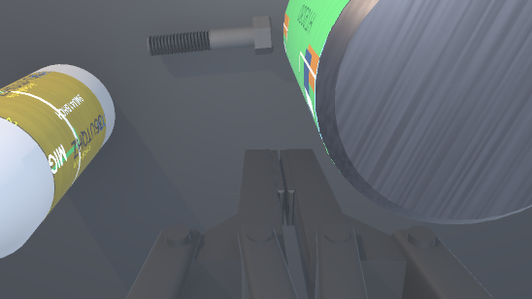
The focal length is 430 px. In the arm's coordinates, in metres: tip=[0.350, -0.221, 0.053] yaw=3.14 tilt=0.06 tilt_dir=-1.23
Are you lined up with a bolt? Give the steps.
Bolt: at (216, 39)
Going straight down, the gripper lands at: (264, 74)
Error right in the picture ~ -0.022 m
Error up in the picture ~ 0.020 m
Picture right, in the arm's axes = (cos(yaw), sin(yaw)) = (cos(3.14), sin(3.14)) = (-1.000, 0.002)
Picture up, in the arm's axes = (-sin(yaw), cos(yaw)) = (-0.002, -1.000)
Move = error right * picture right + error up * picture up = -0.022 * (-1.000, 0.002) + 0.020 * (-0.002, -1.000) = (0.022, -0.020) m
Goal = tip + move = (0.350, -0.221) + (0.022, -0.020) = (0.372, -0.241) m
Length of the move = sqrt(0.022**2 + (-0.020)**2) = 0.030 m
Lined up (within 0.02 m)? 0.030 >= 0.02, so no
